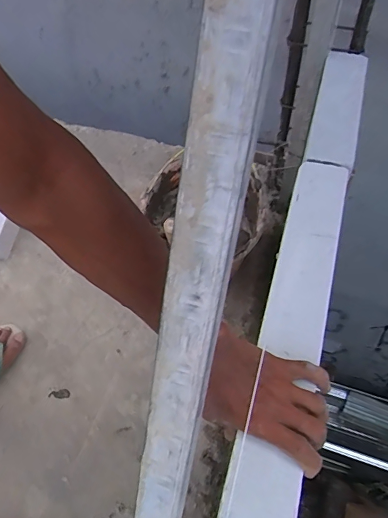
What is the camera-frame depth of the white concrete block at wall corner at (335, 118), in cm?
69.9
